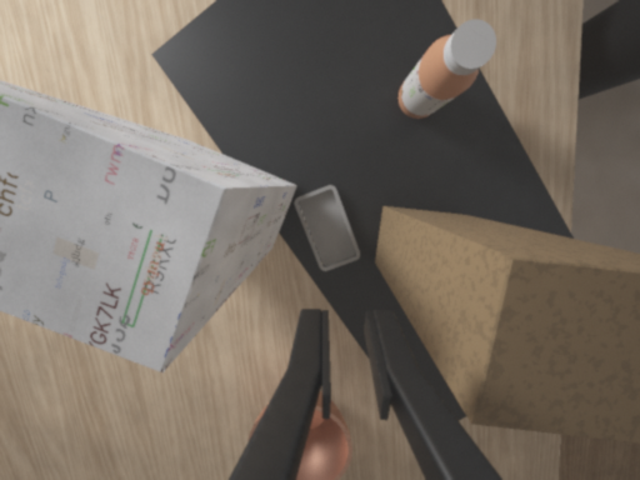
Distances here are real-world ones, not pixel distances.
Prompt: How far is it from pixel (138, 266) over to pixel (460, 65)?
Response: 0.23 m

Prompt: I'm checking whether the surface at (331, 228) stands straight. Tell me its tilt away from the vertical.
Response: 90 degrees

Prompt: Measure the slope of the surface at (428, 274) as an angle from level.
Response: 90 degrees

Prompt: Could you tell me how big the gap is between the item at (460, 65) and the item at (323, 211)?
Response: 0.11 m

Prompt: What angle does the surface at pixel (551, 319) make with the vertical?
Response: 90 degrees

